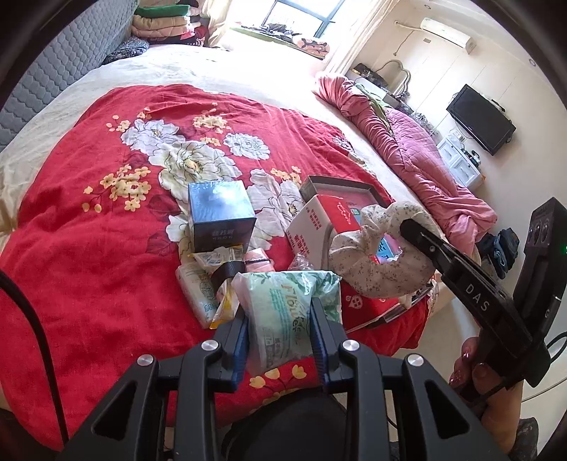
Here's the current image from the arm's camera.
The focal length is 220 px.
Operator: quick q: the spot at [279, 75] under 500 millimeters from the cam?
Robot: No.
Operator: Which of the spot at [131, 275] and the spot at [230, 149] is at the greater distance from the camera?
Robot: The spot at [230, 149].
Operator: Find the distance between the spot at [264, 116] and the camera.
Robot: 560 millimeters.
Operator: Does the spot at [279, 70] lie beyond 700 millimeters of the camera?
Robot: Yes.
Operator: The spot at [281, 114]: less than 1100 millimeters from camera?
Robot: Yes.
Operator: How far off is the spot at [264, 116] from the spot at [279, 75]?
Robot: 829 millimeters.
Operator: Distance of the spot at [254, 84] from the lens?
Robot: 739 millimeters.
